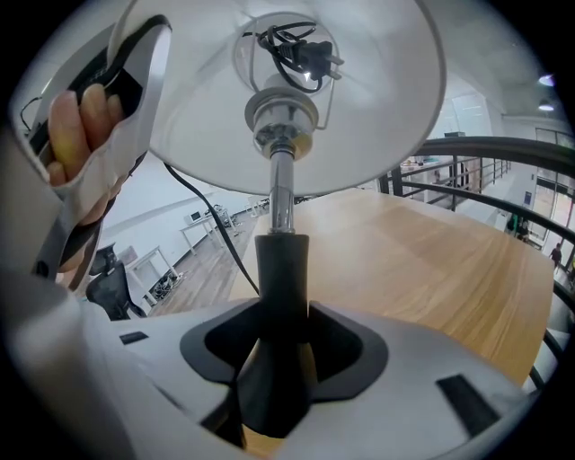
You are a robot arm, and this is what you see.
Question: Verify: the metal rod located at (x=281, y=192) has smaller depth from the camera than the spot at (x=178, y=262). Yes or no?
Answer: yes

